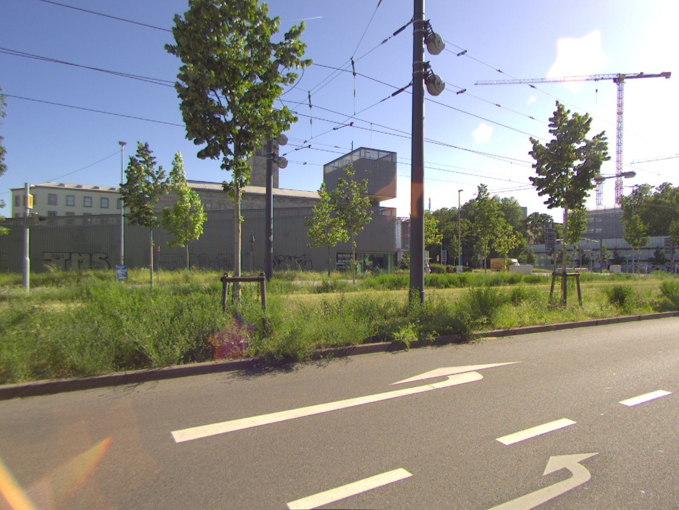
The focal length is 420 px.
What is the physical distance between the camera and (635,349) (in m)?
7.03

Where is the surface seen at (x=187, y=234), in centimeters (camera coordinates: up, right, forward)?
(173, -1347, 3678)

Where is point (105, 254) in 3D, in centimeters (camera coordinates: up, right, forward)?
(2, -1906, 3380)

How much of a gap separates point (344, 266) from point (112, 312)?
110 ft

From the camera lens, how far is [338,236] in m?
36.4

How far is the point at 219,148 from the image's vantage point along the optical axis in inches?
258

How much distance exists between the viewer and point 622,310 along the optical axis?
36.8ft

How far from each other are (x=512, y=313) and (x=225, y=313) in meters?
7.16

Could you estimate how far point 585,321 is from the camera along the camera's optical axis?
9726mm

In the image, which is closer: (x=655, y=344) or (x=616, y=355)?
(x=616, y=355)

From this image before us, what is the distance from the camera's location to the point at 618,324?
9.52m

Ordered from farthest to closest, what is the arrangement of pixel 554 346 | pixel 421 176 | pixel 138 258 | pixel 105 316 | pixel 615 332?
pixel 138 258
pixel 421 176
pixel 615 332
pixel 554 346
pixel 105 316

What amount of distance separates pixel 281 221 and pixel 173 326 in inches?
1399

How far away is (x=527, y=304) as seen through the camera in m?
11.8

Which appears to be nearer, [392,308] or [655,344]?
[655,344]

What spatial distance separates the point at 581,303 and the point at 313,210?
27.3 m

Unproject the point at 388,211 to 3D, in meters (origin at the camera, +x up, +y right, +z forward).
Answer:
(4.70, 5.40, 46.50)

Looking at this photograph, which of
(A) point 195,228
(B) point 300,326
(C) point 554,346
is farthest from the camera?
(A) point 195,228

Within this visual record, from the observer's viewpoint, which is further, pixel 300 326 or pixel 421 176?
pixel 421 176

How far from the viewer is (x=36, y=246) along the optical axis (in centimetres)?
3171

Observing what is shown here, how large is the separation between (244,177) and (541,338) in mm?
6036

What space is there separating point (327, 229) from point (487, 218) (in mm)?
15286

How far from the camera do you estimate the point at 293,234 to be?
41.4 m
